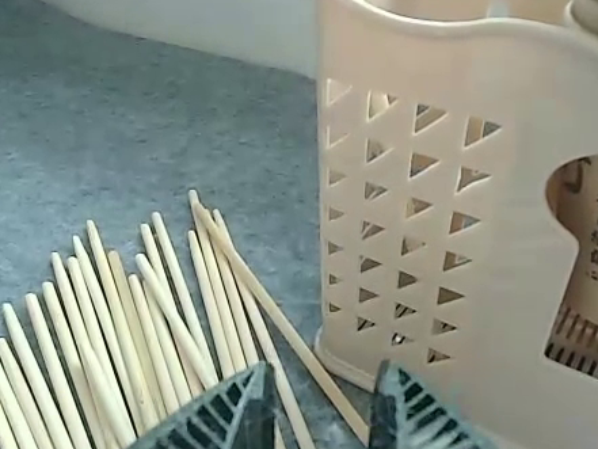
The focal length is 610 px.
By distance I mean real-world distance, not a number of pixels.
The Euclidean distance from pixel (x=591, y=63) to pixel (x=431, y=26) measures 1.6 inches.
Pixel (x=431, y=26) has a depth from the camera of 6.3 inches.
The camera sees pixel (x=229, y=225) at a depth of 13.9 inches.
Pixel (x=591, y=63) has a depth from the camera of 5.6 inches.
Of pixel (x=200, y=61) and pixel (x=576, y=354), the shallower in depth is pixel (x=576, y=354).
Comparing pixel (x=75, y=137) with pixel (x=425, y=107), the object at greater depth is pixel (x=75, y=137).
